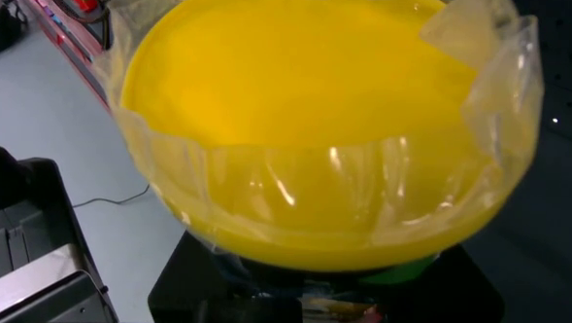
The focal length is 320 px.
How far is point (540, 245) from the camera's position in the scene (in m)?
0.282

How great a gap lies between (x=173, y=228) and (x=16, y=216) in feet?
2.947

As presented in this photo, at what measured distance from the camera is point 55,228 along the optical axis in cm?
45.8

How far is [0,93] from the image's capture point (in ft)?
6.610

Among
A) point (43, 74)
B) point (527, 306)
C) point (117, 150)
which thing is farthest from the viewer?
point (43, 74)

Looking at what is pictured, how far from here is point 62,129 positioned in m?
1.744

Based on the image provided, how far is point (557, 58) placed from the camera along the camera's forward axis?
319mm

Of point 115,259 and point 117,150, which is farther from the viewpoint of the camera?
point 117,150

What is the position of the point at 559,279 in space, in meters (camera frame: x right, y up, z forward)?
(0.224, -0.096, 0.264)

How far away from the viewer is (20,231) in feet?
1.497

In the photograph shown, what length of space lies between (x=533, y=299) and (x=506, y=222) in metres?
0.067

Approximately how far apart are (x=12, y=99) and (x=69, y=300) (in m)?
2.178

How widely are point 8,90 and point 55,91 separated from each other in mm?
376

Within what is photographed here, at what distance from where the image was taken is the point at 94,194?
148.1cm

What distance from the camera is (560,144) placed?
349 mm

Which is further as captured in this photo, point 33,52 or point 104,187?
point 33,52

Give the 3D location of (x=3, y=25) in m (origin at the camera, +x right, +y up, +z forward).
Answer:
(-2.075, 0.997, 2.298)
